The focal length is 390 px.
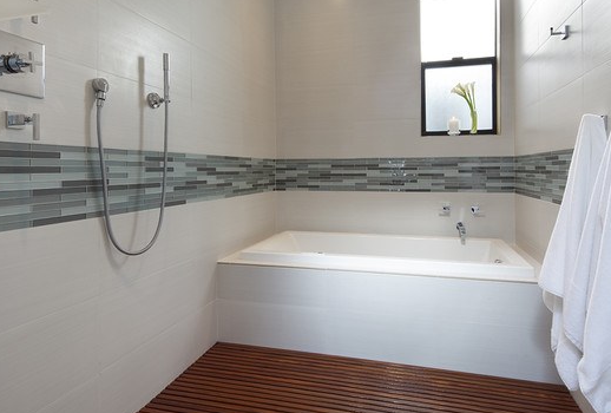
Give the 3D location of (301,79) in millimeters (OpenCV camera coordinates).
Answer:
(-30, -1083, 3289)

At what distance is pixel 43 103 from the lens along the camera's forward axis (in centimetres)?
140

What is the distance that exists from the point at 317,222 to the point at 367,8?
1.80 meters

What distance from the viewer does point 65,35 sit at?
1.47 metres

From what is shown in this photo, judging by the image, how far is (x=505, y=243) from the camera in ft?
8.99

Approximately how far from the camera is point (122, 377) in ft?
5.92

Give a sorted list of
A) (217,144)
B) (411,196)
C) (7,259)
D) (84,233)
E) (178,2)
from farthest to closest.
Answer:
(411,196) → (217,144) → (178,2) → (84,233) → (7,259)

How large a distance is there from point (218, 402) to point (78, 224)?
1.05 meters

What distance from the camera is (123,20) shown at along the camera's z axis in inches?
68.6

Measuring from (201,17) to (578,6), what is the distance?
6.45 ft

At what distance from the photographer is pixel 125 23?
176 cm

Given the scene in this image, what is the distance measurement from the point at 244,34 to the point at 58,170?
1841 mm

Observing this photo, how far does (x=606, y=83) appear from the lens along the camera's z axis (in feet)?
4.53

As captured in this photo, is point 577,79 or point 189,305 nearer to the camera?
point 577,79

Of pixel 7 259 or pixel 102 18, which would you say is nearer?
pixel 7 259

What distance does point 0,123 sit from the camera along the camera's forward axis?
1262 mm

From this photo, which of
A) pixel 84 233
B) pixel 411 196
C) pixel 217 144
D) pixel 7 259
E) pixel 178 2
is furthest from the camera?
pixel 411 196

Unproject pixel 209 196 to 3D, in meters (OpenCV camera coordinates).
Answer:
(-0.58, -0.06, 2.43)

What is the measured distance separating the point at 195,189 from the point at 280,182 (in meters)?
1.21

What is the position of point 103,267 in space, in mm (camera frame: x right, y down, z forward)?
(-830, 248, 1673)

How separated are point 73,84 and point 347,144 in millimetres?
2089

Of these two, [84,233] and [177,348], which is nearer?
[84,233]

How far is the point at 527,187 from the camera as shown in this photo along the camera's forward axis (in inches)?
98.0
